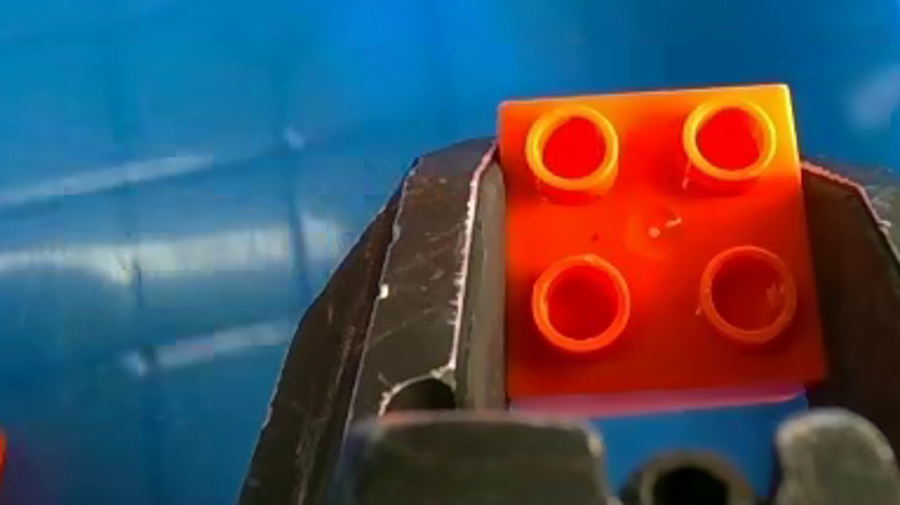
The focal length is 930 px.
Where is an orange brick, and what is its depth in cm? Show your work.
Location: (661, 240)
Edges: (647, 93), (666, 407)
Size in pixels = √((666 - 647)² + (407 - 93)²) = 315 px
Actual size ≈ 3.2 cm
Depth = focal length · actual size / size in pixels = 930 · 3.2 / 315 = 9.4 cm
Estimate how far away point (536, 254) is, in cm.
9.4
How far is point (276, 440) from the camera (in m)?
0.063
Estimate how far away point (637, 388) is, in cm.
9.0
